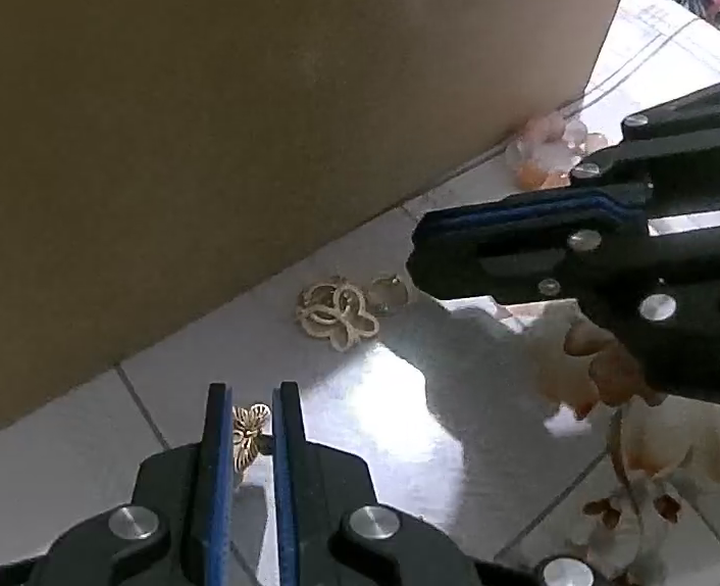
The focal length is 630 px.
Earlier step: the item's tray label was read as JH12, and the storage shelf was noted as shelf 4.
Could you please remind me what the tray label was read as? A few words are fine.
It was JH12
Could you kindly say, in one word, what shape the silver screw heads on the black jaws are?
Round
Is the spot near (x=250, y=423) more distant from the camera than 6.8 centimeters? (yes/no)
yes
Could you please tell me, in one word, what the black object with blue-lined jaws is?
Gripper
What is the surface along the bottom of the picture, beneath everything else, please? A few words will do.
A tiled surface
